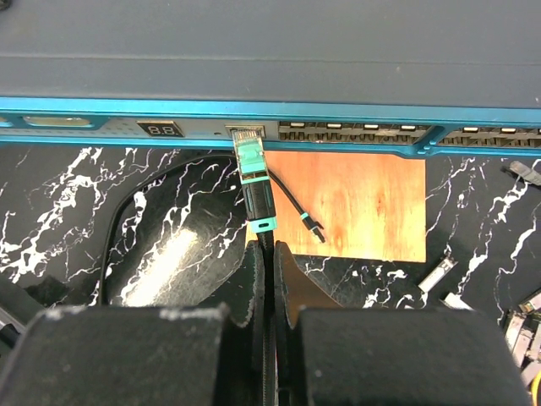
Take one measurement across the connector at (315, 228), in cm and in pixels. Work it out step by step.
Actual size ≈ 3.9 cm
Opposite edges: (302, 214), (324, 237)
Apparent size = √((324 - 302)² + (237 - 214)²) = 32 px
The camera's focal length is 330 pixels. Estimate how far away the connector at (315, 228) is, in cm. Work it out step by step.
Distance = focal length × actual size / apparent size = 330 × 3.9 / 32 = 40.2 cm
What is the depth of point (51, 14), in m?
0.122
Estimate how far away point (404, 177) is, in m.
0.420
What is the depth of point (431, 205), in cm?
42.7
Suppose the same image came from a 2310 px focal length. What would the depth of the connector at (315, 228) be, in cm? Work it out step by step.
Distance = focal length × actual size / apparent size = 2310 × 3.9 / 32 = 281.5 cm
